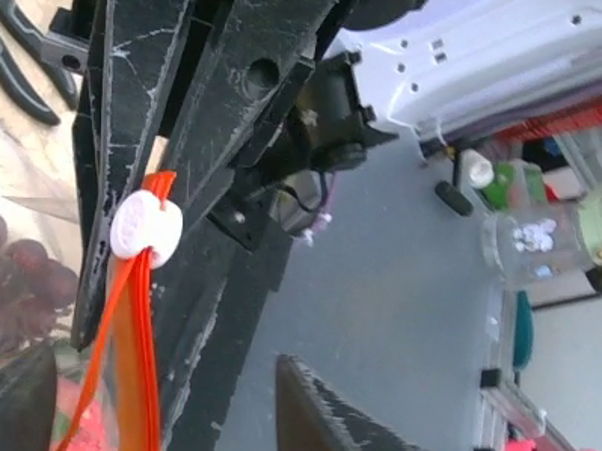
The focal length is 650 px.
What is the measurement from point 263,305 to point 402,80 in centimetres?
22.7

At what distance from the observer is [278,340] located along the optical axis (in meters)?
0.600

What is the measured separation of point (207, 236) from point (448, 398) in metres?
0.418

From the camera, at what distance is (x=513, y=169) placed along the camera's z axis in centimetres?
107.5

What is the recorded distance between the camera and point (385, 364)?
0.727 m

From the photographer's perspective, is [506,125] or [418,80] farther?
[506,125]

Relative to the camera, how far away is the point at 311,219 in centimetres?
66.6

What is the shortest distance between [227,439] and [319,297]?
0.631 feet

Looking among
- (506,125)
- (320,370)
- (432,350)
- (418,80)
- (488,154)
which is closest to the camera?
(418,80)

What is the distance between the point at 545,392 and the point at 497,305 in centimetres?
175.7

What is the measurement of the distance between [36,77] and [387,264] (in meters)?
0.458

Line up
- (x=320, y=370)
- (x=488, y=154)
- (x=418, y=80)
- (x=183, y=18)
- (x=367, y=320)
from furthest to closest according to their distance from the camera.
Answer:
1. (x=488, y=154)
2. (x=367, y=320)
3. (x=320, y=370)
4. (x=418, y=80)
5. (x=183, y=18)

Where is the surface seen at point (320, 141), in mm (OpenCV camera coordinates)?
(14, -69, 550)

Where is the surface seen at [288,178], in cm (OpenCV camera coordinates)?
(-1.3, -4.3, 62.0)

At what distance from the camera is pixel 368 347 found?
71.1 centimetres

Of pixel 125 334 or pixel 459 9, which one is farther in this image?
pixel 459 9

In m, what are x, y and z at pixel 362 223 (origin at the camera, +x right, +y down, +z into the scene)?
(0.067, -0.001, 0.760)

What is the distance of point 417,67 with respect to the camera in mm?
508

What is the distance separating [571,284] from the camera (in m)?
2.189

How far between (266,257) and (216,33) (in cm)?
46.9

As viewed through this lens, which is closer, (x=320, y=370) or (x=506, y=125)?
(x=320, y=370)

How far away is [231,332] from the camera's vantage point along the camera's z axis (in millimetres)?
554

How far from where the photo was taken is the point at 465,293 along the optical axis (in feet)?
3.025
